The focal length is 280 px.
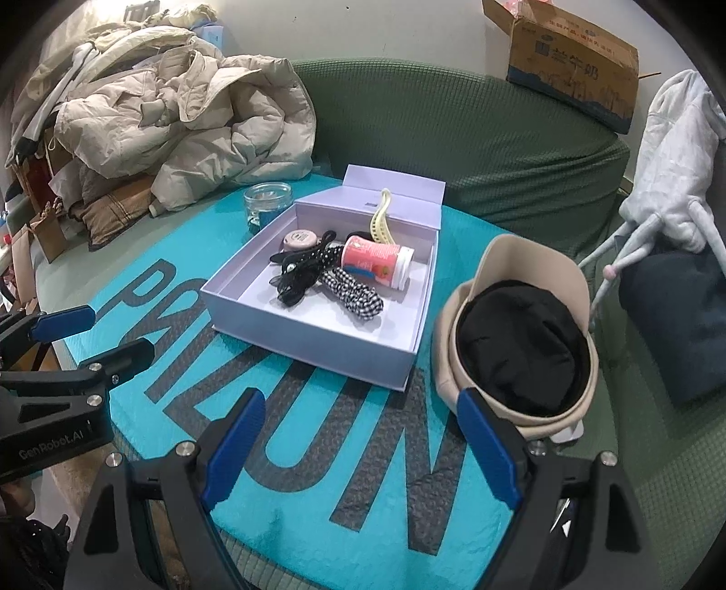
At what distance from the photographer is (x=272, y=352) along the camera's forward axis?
0.280 meters

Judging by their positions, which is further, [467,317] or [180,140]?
[180,140]

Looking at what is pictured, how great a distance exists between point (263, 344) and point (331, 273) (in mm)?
137

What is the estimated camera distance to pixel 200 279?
0.351m

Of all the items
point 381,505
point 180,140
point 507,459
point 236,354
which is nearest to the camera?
point 507,459

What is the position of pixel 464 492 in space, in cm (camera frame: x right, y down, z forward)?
(9.1, 15.8, 18.7)

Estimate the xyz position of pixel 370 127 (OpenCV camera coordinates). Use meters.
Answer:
(0.029, -0.404, 0.532)

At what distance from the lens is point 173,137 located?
49.2cm

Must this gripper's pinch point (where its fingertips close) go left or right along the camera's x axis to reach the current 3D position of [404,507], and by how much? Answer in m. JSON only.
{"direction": "right", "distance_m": 0.037}

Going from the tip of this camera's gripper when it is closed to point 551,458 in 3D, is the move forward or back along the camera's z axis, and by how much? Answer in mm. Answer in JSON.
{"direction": "back", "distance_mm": 70}

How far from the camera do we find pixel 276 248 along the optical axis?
383mm

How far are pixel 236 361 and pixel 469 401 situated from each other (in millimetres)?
237

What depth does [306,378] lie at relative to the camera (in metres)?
0.261

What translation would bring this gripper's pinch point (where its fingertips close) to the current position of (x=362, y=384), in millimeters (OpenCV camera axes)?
(3, 37, 133)

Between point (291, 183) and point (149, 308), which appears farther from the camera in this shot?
point (291, 183)

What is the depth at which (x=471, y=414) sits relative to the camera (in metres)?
0.095

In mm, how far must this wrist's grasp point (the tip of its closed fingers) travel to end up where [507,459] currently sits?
78

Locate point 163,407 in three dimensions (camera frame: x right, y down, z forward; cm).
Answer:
(-18.6, 9.5, 20.6)

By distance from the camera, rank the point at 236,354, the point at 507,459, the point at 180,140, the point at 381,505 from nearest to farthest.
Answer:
the point at 507,459, the point at 381,505, the point at 236,354, the point at 180,140

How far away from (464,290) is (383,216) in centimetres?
14.9

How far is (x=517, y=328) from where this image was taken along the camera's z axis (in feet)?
0.816

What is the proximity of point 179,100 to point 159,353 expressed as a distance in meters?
0.612

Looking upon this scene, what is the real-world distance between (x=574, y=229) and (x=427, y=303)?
1.349ft

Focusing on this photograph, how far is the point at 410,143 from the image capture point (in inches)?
20.10

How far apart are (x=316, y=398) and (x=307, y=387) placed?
15 mm

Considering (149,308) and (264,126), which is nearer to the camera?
(149,308)

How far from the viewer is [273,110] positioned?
549 millimetres
